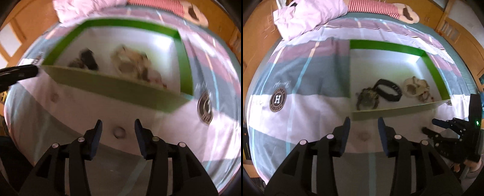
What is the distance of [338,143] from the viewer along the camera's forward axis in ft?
0.234

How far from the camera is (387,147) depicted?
0.068m

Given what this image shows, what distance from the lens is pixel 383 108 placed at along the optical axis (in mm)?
223

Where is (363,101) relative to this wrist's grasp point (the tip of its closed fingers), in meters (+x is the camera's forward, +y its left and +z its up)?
(0.088, -0.001, 0.022)

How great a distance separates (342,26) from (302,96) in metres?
0.445

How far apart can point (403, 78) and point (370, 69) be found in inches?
4.30

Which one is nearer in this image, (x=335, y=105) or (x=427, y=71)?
(x=335, y=105)

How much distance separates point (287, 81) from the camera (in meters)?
0.222

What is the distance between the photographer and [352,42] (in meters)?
0.232

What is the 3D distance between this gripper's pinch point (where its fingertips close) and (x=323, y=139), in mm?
69

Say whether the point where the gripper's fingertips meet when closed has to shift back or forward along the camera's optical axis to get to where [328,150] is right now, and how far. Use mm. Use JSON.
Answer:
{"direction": "back", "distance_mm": 71}

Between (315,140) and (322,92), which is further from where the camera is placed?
(322,92)

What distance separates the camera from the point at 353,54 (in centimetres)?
27.1

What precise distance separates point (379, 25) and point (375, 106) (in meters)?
0.545

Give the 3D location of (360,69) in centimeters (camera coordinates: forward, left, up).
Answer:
(26.9, 0.9, 7.8)

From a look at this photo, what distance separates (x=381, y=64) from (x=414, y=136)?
0.784 feet

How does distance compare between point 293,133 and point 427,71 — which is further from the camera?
point 427,71

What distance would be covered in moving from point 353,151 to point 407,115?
16.0 cm

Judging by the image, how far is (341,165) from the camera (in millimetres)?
152

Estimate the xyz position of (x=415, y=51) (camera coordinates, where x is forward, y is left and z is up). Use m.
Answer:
(0.271, -0.190, 0.163)

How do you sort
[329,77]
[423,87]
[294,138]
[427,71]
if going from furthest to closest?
[427,71]
[329,77]
[423,87]
[294,138]

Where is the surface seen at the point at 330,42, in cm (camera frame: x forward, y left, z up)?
(31.7, 13.5, 22.0)

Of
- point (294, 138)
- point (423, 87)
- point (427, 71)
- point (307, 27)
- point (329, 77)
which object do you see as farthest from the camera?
point (307, 27)

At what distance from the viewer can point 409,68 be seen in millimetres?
302

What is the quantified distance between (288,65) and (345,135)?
34.7 centimetres

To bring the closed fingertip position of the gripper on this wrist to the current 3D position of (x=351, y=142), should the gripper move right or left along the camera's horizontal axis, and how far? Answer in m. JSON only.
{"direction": "left", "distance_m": 0.026}

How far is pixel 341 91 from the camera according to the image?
23.0 cm
